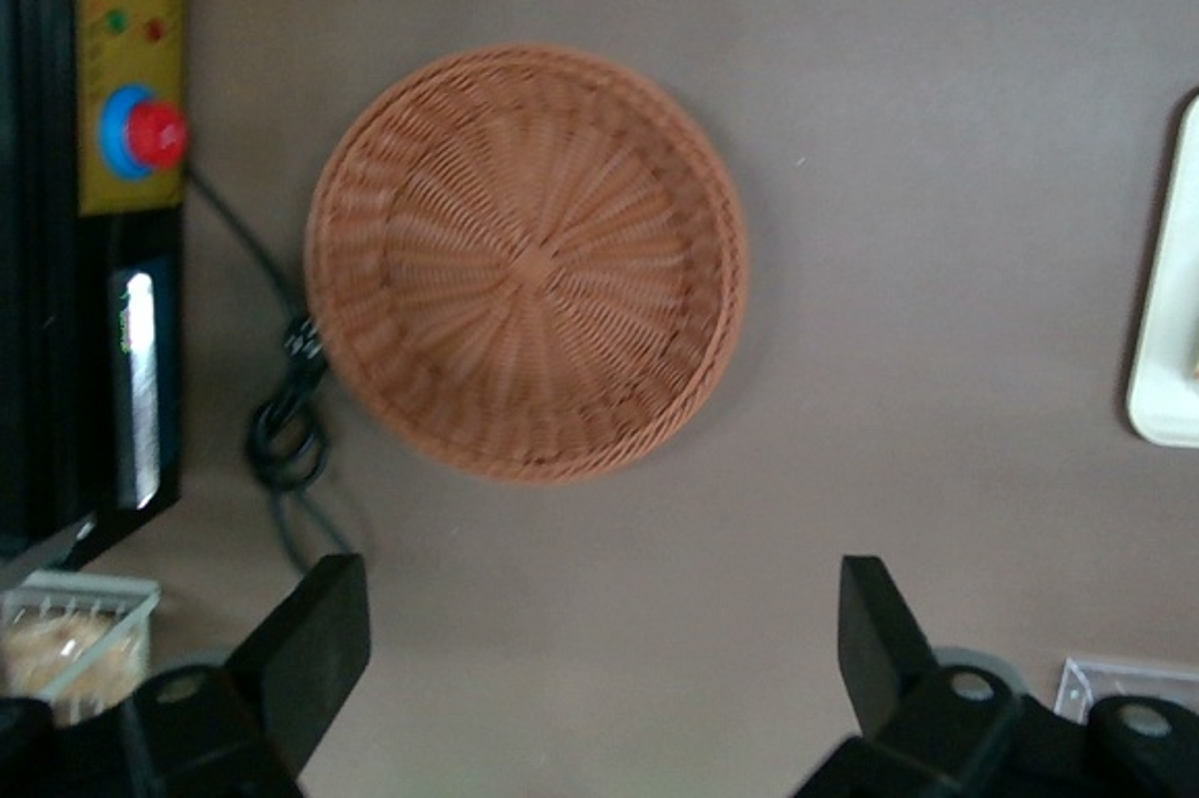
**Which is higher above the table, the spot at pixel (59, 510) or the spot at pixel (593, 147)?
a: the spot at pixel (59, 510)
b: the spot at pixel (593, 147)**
a

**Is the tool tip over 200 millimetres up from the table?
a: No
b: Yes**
b

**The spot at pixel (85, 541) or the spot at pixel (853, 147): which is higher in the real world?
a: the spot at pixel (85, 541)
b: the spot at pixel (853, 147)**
a

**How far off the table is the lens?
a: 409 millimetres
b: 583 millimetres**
b

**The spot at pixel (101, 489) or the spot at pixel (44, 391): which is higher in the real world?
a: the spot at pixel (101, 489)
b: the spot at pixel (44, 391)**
b

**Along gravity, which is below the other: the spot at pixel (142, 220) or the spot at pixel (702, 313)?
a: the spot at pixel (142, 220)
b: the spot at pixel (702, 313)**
b

